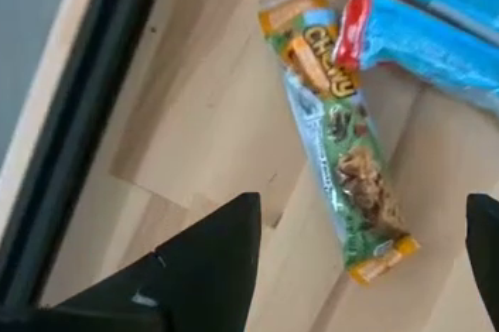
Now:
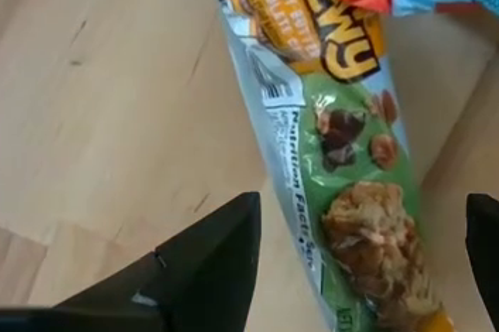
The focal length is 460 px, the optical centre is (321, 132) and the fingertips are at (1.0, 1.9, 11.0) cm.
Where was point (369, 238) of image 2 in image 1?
[358, 176]
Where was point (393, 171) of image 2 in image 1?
[366, 139]
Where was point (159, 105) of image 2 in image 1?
[251, 126]
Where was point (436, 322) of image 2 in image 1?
[406, 240]
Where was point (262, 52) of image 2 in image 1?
[303, 90]
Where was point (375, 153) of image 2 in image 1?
[357, 131]
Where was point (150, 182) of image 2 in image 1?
[244, 169]
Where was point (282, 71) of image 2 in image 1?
[312, 99]
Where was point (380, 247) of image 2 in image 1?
[364, 180]
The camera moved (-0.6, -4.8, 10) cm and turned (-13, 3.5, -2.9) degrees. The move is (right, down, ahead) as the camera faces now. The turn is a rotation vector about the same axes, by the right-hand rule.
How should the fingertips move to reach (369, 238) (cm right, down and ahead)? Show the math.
Match in image 1: (358, 176)
Lens distortion: small
Corrected for the turn = (358, 176) rotated by (13, -3.5, 2.9) degrees = (330, 72)
Shift in y = 72 - 238 = -166 px
Pixels from centre = 72 - 132 = -60 px
Depth = (focal length * move down - pixels from centre * move ahead) / shift = (460 * (-4.8) - (-60) * 10) / (-166) = (-2208 - (-600)) / (-166) = -1608 / (-166) = 9.7 cm
Right of the camera = (x - centre x) * depth / focal length = (369 - 321) * 9.7 / 460 = 1.0 cm
Down from the camera = (y - centre y) * depth / focal length = (238 - 132) * 9.7 / 460 = 2.2 cm
From the fingertips = (right, down, depth) - fingertips = (1.0, 2.2, 9.7) - (1.0, 1.9, 11.0) = (0.0, 0.3, -1.3) cm
Would closing now pinch that exact spot? yes
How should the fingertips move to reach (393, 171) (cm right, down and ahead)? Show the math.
Match in image 1: (366, 139)
Lens distortion: small
Corrected for the turn = (366, 139) rotated by (13, -3.5, 2.9) degrees = (341, 35)
Shift in y = 35 - 171 = -136 px
Pixels from centre = 35 - 132 = -97 px
Depth = (focal length * move down - pixels from centre * move ahead) / shift = (460 * (-4.8) - (-97) * 10) / (-136) = (-2208 - (-970)) / (-136) = -1238 / (-136) = 9.1 cm
Right of the camera = (x - centre x) * depth / focal length = (393 - 321) * 9.1 / 460 = 1.4 cm
Down from the camera = (y - centre y) * depth / focal length = (171 - 132) * 9.1 / 460 = 0.8 cm
From the fingertips = (right, down, depth) - fingertips = (1.4, 0.8, 9.1) - (1.0, 1.9, 11.0) = (0.4, -1.1, -1.9) cm
Would closing now pinch that exact spot? maybe
